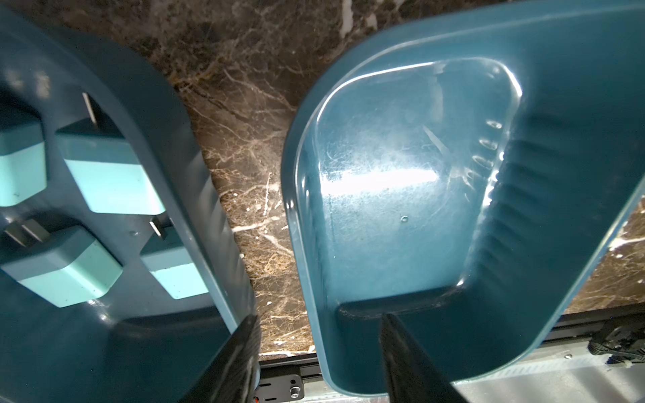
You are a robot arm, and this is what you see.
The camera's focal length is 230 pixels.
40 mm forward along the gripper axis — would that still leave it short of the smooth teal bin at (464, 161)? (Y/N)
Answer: Y.
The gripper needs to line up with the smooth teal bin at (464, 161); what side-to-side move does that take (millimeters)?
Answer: right 105
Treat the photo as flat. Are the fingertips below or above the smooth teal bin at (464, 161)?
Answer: Below.
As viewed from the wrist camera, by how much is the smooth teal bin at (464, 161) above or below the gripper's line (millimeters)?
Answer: up 36
